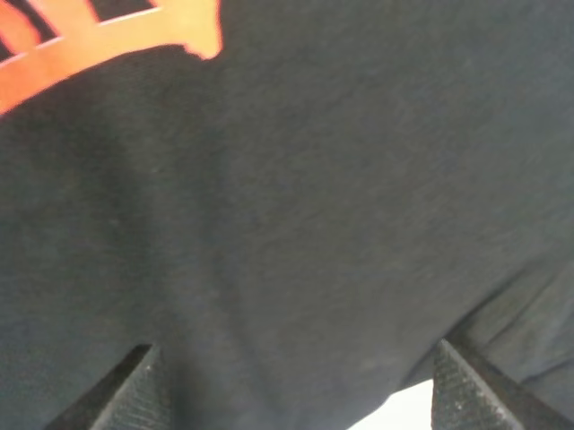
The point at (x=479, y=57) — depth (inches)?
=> 5.3 inches.
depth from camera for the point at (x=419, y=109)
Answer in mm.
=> 137 millimetres.
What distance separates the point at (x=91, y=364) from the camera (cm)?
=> 14.2 centimetres.
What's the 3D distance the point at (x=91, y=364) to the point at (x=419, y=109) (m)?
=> 0.107 metres.
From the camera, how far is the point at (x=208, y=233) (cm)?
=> 13.6 centimetres.
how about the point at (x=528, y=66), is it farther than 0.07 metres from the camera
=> Yep.
